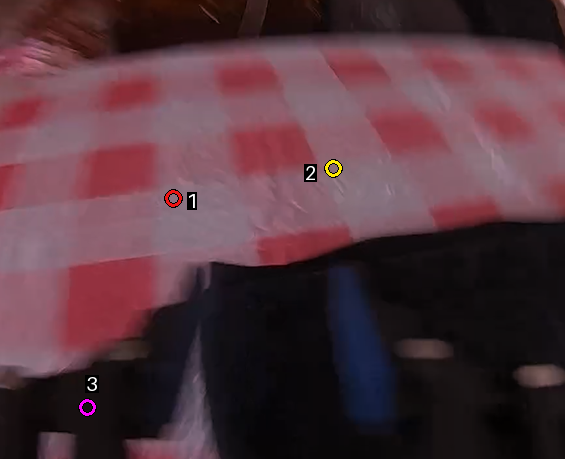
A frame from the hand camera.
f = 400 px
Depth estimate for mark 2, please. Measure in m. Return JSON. {"result_m": 0.269}
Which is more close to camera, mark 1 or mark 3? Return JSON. {"result": "mark 3"}
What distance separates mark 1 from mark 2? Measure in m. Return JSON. {"result_m": 0.108}
